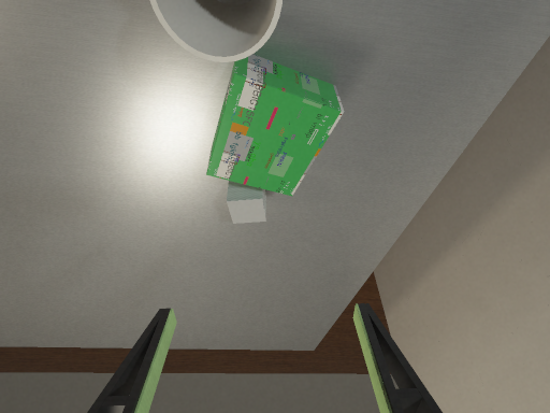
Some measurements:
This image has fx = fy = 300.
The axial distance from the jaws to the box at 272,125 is 19.0 centimetres.
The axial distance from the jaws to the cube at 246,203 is 22.7 centimetres.
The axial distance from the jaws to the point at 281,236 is 30.6 centimetres.
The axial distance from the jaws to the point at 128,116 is 24.0 centimetres.
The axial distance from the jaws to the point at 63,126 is 24.3 centimetres.
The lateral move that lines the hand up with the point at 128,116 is 14.3 centimetres left.
